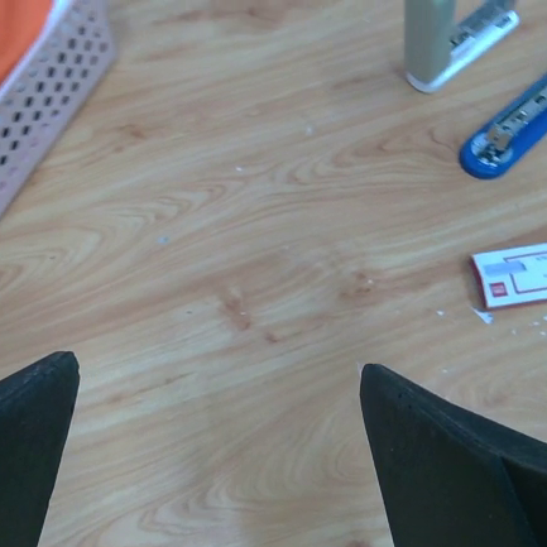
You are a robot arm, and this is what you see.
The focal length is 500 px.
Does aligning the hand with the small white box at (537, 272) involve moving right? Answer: Yes
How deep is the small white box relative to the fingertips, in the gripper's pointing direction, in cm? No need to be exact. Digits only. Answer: 15
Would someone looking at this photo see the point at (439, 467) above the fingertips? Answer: No
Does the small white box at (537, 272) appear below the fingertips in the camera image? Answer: No
